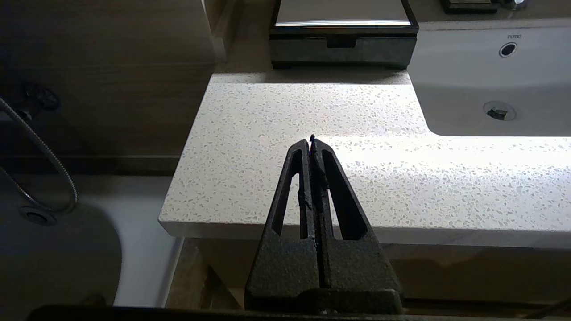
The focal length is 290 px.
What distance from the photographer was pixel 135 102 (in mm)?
578

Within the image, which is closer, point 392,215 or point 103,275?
point 392,215

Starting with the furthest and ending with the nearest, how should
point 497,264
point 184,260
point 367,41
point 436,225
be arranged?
point 184,260 > point 367,41 > point 497,264 > point 436,225

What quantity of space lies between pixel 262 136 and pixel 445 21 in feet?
1.48

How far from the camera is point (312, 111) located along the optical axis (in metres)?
0.40

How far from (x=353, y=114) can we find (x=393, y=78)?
108 millimetres

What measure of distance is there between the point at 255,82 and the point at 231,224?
0.24 metres

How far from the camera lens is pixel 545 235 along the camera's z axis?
0.28m

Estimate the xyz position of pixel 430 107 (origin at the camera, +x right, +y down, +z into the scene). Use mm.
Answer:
(306, -122, 614)

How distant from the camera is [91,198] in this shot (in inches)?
24.91

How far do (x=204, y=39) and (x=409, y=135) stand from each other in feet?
1.13

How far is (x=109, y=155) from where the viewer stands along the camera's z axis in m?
0.72

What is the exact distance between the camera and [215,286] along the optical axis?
0.53 m

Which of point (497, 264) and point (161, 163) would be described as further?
point (161, 163)

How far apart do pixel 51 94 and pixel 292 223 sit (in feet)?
1.94

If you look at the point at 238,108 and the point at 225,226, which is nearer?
the point at 225,226

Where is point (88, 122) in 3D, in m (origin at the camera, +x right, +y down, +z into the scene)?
(-0.429, -0.093, 0.631)

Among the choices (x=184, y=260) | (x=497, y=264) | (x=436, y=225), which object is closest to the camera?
(x=436, y=225)

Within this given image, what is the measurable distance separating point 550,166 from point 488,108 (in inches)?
13.83

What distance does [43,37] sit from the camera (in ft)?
1.57

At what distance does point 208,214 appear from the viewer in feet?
1.03

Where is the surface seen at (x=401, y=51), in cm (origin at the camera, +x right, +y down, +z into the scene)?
(17.2, -16.7, 42.9)

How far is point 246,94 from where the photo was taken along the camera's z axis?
1.434 ft
